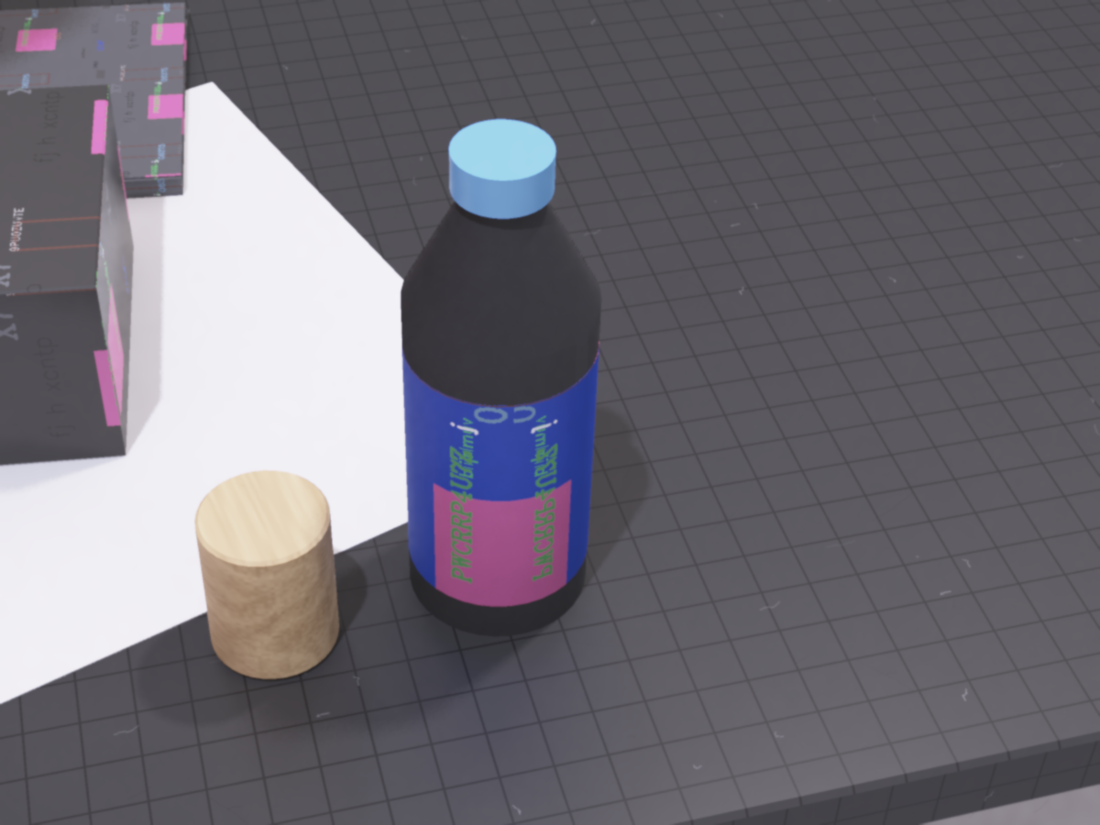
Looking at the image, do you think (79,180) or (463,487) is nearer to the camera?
(463,487)

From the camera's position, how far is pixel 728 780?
57.8 cm

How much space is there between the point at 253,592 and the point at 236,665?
0.127ft

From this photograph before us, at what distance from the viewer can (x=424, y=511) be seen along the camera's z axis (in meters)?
0.59

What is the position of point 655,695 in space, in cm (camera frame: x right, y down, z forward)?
(3.4, 9.1, 60.2)

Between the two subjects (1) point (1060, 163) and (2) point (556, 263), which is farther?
(1) point (1060, 163)

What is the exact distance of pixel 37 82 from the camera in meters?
0.84

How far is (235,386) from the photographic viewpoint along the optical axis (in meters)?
0.71

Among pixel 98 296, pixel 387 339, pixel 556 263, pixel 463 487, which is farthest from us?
pixel 387 339

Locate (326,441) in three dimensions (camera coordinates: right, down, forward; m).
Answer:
(-0.082, 0.011, 0.685)

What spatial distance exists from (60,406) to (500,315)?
20.2 cm

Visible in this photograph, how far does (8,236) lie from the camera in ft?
2.10

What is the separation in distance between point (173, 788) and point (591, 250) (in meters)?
0.30

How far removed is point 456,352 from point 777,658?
0.529 ft

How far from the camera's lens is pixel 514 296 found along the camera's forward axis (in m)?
0.53

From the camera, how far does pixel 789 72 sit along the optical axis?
0.88 m

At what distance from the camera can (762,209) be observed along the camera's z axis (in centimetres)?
80.0

